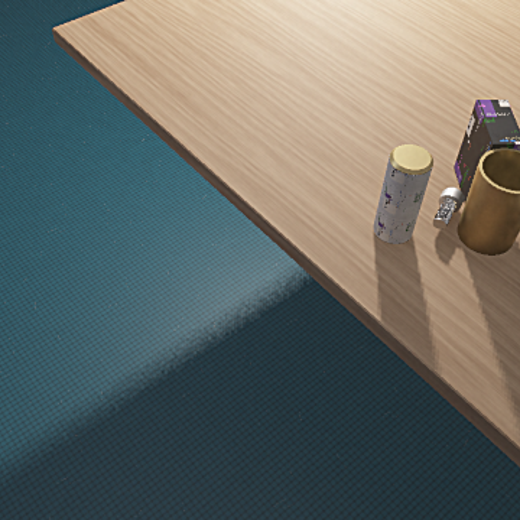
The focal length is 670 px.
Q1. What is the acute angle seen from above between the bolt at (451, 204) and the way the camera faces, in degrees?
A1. 27 deg

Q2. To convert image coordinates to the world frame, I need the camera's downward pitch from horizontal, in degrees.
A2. 51 deg

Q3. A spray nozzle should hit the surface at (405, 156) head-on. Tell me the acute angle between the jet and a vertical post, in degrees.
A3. 0 deg

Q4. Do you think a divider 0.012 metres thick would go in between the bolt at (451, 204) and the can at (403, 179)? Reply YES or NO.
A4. YES

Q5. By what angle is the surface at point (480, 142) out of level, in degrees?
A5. 90 deg

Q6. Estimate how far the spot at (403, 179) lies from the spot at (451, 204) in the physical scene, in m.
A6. 0.142 metres

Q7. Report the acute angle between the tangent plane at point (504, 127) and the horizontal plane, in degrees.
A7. 0 deg

